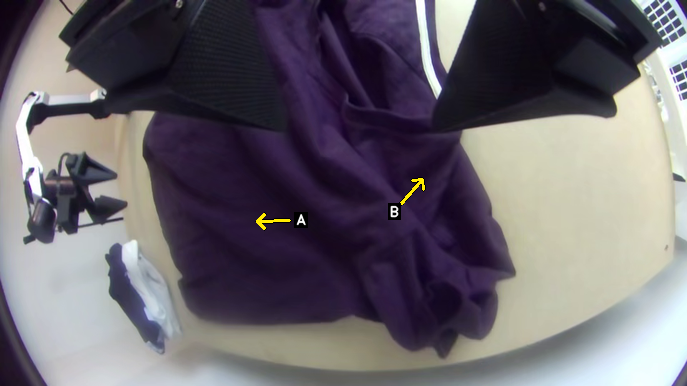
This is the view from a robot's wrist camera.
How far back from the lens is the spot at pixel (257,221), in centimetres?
25.7
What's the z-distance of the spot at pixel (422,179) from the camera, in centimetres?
19.5
